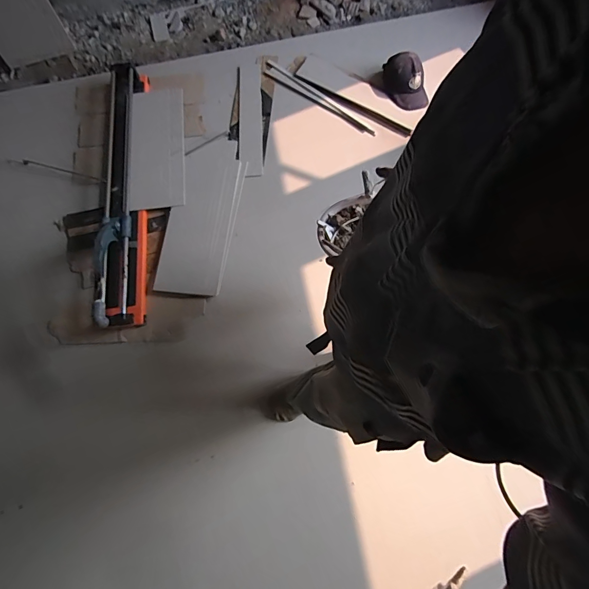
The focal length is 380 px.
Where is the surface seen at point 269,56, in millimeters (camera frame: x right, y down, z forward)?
(-118, -1102, 1754)

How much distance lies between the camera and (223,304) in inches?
56.33

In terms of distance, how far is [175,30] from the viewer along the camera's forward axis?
190.6cm

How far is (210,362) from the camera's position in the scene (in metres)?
1.372

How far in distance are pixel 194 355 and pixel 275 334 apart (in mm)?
305

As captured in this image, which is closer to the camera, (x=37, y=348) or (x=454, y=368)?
(x=454, y=368)

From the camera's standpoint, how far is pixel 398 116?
5.263 ft

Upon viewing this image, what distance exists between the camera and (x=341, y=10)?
6.283ft

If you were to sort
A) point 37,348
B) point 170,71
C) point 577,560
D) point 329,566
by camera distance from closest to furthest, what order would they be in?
point 577,560 → point 329,566 → point 37,348 → point 170,71

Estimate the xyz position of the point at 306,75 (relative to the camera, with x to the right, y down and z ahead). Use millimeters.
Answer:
(55, -1000, 1733)

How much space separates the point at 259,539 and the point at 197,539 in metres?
0.237

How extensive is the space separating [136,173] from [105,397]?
88.6 cm

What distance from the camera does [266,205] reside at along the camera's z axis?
154.9 cm

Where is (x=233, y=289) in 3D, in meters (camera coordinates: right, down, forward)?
(-0.232, -0.019, 1.447)

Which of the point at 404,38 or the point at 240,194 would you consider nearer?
the point at 240,194

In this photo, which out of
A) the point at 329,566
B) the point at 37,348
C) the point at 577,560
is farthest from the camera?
the point at 37,348

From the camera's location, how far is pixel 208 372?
1.356 meters

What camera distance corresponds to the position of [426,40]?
1.746 meters

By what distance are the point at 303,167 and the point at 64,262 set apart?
1054mm

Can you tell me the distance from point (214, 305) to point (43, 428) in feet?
2.842

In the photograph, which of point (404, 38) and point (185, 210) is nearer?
point (185, 210)

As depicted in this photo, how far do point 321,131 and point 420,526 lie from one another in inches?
60.82

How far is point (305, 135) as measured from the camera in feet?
5.337
